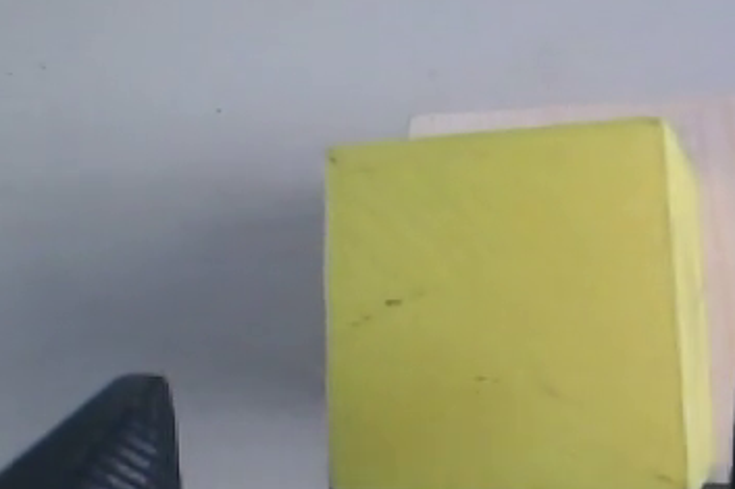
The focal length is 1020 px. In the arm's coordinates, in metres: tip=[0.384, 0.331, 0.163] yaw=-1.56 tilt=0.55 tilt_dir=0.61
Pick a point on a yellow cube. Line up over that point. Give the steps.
Yellow cube: at (517, 277)
Spot straight below the gripper: (539, 395)
Offset right in the image ≈ -0.004 m
Offset up in the image ≈ 0.018 m
Image right, in the arm's axes = (cos(yaw), sin(yaw)) = (cos(-1.56), sin(-1.56)) = (0.011, -1.000)
Image up, in the arm's axes = (-sin(yaw), cos(yaw)) = (1.000, 0.011)
Move = offset right · image right + offset up · image up = -0.004 · (0.011, -1.000) + 0.018 · (1.000, 0.011) = (0.018, 0.004) m
New position = tip + move = (0.384, 0.331) + (0.018, 0.004) = (0.402, 0.335) m
Length of the move = √(0.018² + 0.004²) = 0.018 m
Lined up before moving (within 0.02 m)? 0.018 < 0.02, so yes
